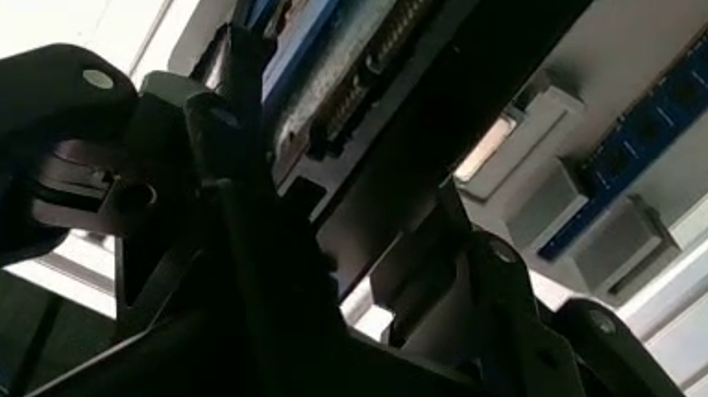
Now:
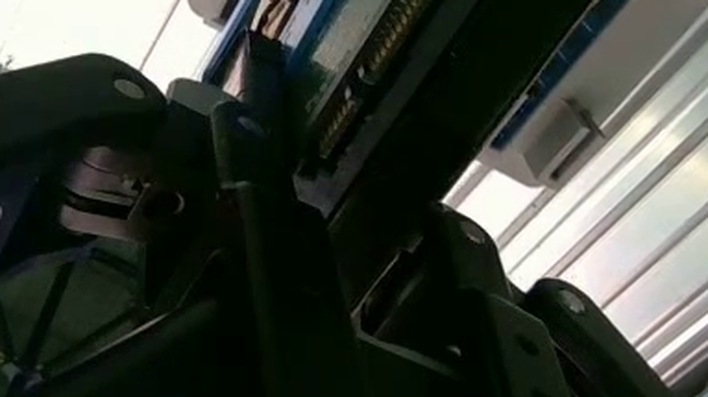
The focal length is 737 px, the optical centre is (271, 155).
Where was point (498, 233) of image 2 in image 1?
hidden
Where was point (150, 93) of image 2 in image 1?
on the gripper
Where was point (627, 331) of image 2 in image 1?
out of view
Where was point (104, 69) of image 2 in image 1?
on the gripper
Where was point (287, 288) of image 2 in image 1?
on the gripper
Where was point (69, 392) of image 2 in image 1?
on the gripper
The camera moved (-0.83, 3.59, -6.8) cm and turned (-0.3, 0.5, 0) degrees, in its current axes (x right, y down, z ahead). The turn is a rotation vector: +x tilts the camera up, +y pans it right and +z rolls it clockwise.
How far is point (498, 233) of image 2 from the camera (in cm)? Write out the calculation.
Same point in image 1: hidden, so can't triangulate
Estimated depth ≈ 41.1 cm
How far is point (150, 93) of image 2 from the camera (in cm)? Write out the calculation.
Same point in image 1: it moves with the camera, so can't triangulate
Estimated depth ≈ 11.1 cm
